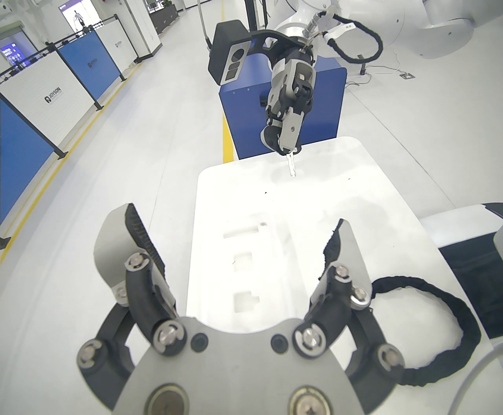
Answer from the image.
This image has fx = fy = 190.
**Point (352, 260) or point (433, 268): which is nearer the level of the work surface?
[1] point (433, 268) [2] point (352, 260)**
1

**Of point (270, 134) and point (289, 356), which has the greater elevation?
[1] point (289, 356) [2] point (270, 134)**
1

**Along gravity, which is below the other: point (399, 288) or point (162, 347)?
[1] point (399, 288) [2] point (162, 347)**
1

